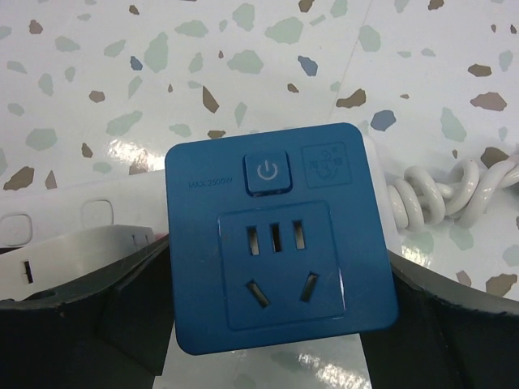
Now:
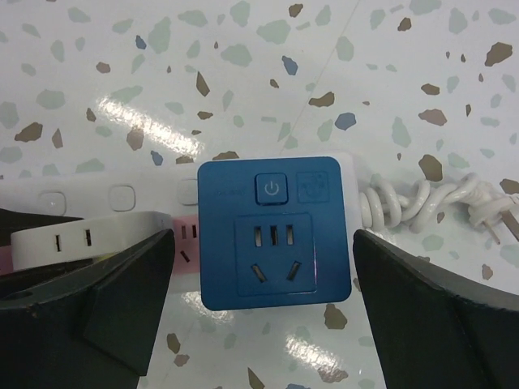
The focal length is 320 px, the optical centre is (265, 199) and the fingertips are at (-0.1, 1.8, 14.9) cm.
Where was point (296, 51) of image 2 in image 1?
[313, 49]
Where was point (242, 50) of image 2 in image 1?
[251, 56]
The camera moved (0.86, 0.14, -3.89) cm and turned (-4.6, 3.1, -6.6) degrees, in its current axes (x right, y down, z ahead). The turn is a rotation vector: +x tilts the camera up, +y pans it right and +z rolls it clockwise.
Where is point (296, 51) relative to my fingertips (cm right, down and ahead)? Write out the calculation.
In image 1: (313, 49)
Lens distortion: small
With the camera's turn undone = (313, 49) rotated by (4.6, -3.1, 6.6) degrees = (316, 24)
Shift in y = 24 - 51 = -27 px
Pixels from centre = 24 - 199 = -175 px
Depth = (focal length * move down - pixels from centre * move ahead) / shift = (320 * 0.14 - (-175) * (-3.89)) / (-27) = (44.8 - 680.75) / (-27) = -635.95 / (-27) = 23.6 cm
Right of the camera = (x - centre x) * depth / focal length = (296 - 265) * 23.6 / 320 = 2.3 cm
Down from the camera = (y - centre y) * depth / focal length = (51 - 199) * 23.6 / 320 = -10.9 cm
Offset = (right, down, depth) - fingertips = (2.3, -10.9, 23.6) - (-0.1, 1.8, 14.9) = (2.4, -12.7, 8.7) cm
Between the fingers? no
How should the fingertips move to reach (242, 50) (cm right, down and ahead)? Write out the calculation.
In image 1: (251, 56)
Lens distortion: small
With the camera's turn undone = (251, 56) rotated by (4.6, -3.1, 6.6) degrees = (252, 22)
Shift in y = 22 - 50 = -28 px
Pixels from centre = 22 - 199 = -177 px
Depth = (focal length * move down - pixels from centre * move ahead) / shift = (320 * 0.14 - (-177) * (-3.89)) / (-28) = (44.8 - 688.53) / (-28) = -643.73 / (-28) = 23.0 cm
Right of the camera = (x - centre x) * depth / focal length = (242 - 265) * 23.0 / 320 = -1.7 cm
Down from the camera = (y - centre y) * depth / focal length = (50 - 199) * 23.0 / 320 = -10.7 cm
Offset = (right, down, depth) - fingertips = (-1.7, -10.7, 23.0) - (-0.1, 1.8, 14.9) = (-1.6, -12.5, 8.1) cm
Between the fingers? no
